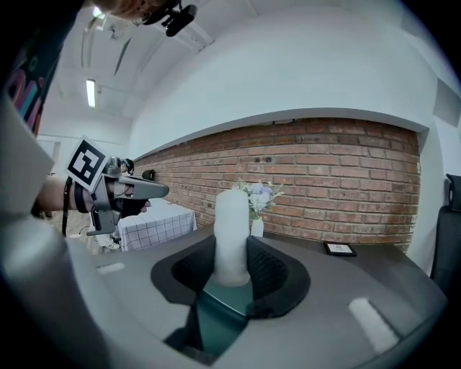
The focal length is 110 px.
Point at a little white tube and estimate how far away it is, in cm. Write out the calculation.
Position in the image: (232, 224)
Opposite edges: (215, 237), (248, 236)
Span in pixels = sqrt((248 - 215)^2 + (237 - 236)^2) = 33 px
Real span ≈ 3.2 cm
Distance = focal length * real span / span in pixels = 110 * 3.2 / 33 = 10.7 cm
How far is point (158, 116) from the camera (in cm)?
122.6
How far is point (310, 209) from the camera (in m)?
0.494
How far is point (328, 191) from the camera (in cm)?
44.6
